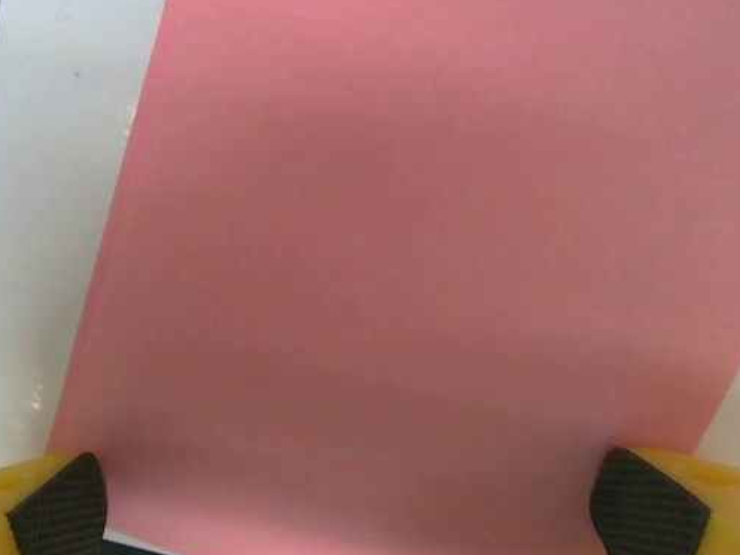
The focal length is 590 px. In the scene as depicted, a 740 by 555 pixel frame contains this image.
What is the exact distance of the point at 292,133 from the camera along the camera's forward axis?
3.25 inches

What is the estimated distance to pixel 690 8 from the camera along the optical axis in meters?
0.080

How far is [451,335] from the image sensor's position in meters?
0.089

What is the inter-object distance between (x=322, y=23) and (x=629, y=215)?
0.167 feet

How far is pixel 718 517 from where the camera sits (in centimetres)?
6.9

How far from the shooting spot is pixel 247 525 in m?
0.096

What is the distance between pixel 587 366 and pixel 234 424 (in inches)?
2.16

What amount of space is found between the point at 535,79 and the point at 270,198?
0.133 feet

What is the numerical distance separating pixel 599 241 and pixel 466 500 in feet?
0.148

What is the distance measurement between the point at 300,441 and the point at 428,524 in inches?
0.98

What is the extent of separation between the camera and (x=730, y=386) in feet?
0.299

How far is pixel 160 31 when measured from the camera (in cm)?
7.9

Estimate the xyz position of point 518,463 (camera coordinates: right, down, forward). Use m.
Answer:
(0.023, 0.029, 0.094)

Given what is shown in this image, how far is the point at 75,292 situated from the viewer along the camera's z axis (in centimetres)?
8.7

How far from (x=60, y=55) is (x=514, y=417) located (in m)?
0.085

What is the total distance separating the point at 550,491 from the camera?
0.095m

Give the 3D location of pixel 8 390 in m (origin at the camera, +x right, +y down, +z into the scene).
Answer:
(-0.058, 0.018, 0.091)

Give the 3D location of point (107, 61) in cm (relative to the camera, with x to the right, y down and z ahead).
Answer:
(-3.7, -3.0, 8.0)
